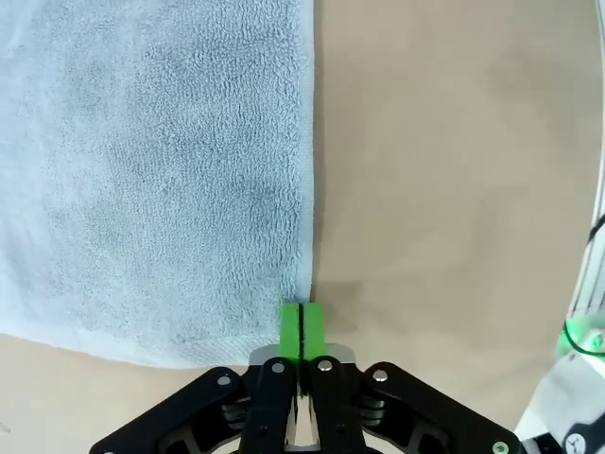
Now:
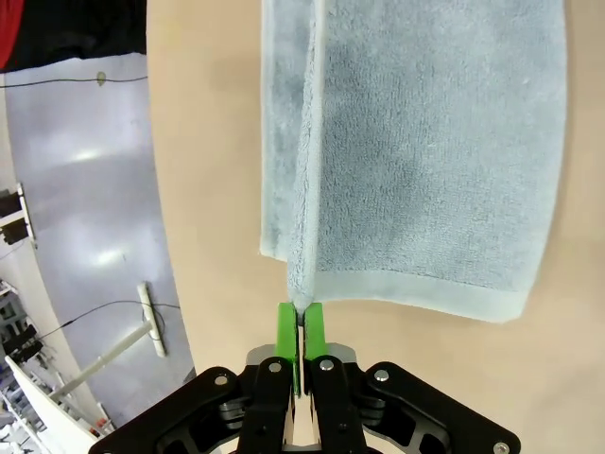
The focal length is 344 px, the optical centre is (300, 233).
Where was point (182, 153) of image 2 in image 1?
out of view
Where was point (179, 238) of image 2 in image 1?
out of view
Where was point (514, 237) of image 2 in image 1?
[22, 288]
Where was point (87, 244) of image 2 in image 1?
out of view
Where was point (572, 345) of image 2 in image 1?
[133, 391]
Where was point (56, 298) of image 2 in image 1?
out of view
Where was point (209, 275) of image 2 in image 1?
out of view
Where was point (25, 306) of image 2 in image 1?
out of view
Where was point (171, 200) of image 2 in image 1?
out of view
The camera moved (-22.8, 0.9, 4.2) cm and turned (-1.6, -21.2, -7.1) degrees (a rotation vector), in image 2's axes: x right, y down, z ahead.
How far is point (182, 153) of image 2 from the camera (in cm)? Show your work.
In image 1: out of view, so can't triangulate
Depth: about 24.4 cm
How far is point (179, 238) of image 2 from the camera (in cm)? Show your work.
In image 1: out of view, so can't triangulate
Depth: about 27.4 cm
